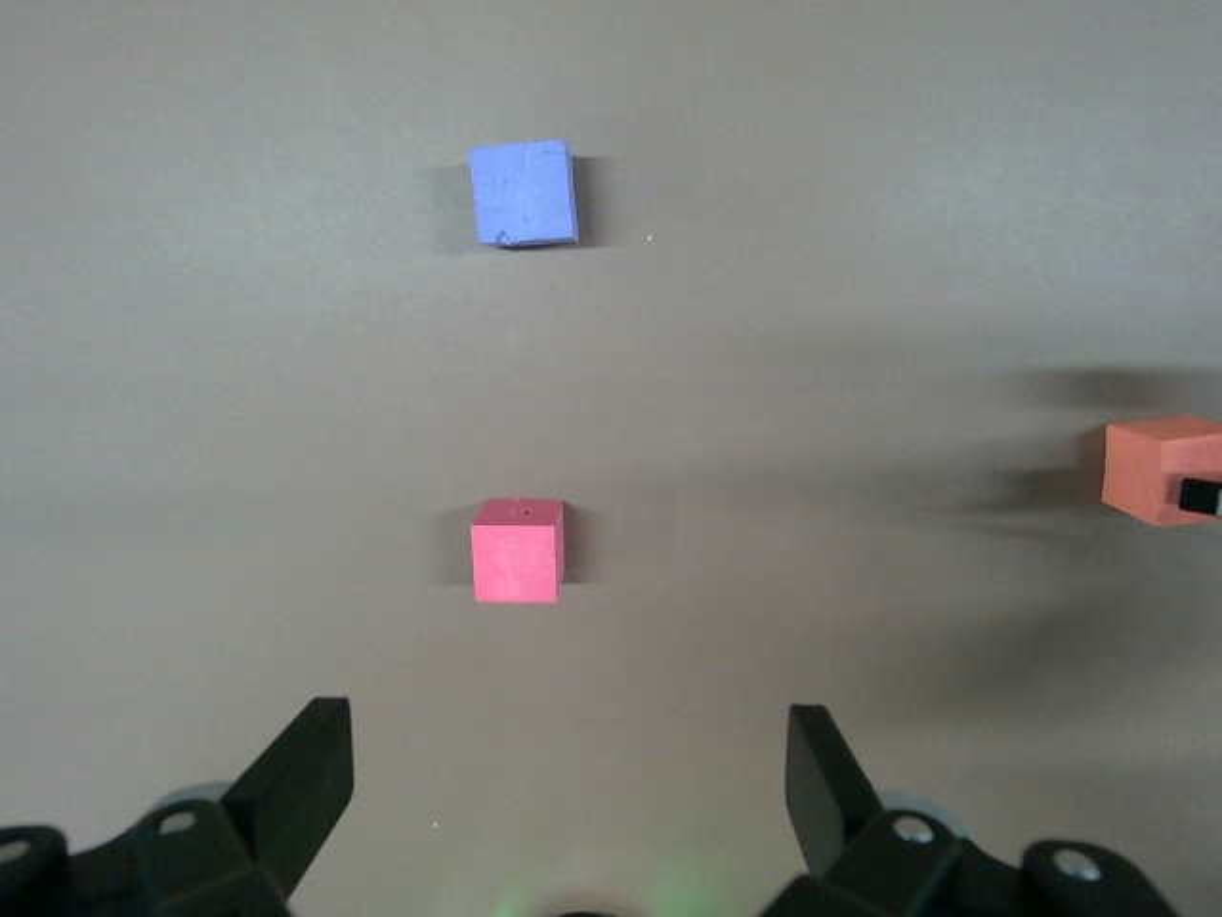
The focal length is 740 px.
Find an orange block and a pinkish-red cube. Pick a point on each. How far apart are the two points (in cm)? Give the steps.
Orange block: at (1159, 470), depth ≈ 50.6 cm
Pinkish-red cube: at (518, 549), depth ≈ 52.6 cm
Gap across the image ≈ 44.8 cm
Depth gap = 52.6 - 50.6 = 2.0 cm
Distance = √(gap across the image² + depth gap²) = √(44.8² + 2.0²) = 44.8 cm
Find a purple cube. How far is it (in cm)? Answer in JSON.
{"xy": [526, 191], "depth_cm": 46.4}
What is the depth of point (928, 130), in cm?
50.6
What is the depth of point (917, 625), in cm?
59.8
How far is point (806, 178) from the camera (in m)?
0.515
